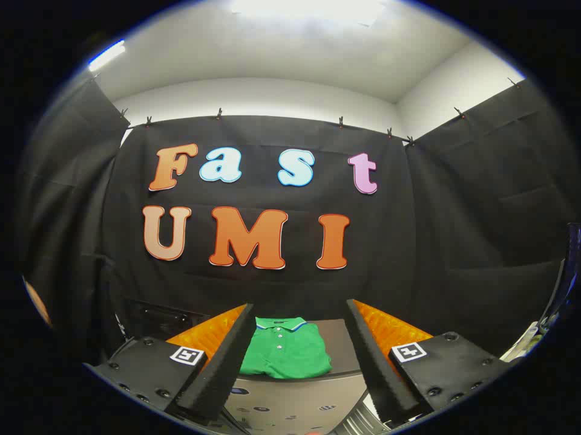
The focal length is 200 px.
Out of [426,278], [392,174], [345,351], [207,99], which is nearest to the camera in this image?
[345,351]

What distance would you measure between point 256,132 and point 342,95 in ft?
5.01

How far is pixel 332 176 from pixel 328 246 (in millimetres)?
456

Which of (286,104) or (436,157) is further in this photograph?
(286,104)

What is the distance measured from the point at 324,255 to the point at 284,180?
504 mm

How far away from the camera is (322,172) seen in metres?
1.09

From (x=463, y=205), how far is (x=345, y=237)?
70.4 centimetres

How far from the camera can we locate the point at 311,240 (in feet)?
3.27

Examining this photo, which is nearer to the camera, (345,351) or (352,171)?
(345,351)

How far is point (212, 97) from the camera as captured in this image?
5.243 feet

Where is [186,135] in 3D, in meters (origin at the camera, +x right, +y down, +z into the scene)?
(-0.699, -0.633, 1.092)

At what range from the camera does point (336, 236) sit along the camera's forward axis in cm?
101.1

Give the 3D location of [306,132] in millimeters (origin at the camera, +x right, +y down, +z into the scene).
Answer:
(97, -632, 1174)

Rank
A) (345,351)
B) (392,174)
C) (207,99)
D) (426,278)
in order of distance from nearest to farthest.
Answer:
(345,351) → (426,278) → (392,174) → (207,99)

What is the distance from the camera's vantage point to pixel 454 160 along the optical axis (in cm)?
79.2

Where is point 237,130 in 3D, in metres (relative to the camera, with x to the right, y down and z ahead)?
(-0.345, -0.642, 1.135)

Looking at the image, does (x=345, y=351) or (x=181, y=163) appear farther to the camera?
(x=181, y=163)

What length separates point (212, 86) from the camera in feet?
5.35

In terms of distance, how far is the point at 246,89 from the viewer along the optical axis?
1684mm

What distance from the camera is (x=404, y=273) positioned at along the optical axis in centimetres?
99.2

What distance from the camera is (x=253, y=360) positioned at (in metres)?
0.32

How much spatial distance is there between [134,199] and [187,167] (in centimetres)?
41.6

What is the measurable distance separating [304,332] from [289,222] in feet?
2.08
